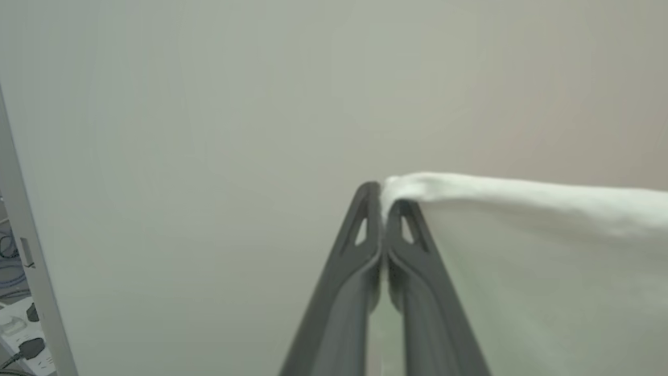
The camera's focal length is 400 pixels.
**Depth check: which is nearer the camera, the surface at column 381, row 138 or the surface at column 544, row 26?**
The surface at column 544, row 26

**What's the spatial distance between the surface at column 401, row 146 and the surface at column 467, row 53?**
0.072 m

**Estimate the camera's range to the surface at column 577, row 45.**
0.216 m

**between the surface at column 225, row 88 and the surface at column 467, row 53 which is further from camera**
The surface at column 225, row 88

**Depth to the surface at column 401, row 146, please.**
0.263 m

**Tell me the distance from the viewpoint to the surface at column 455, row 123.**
0.250 m

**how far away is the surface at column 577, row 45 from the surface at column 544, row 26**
0.023 m

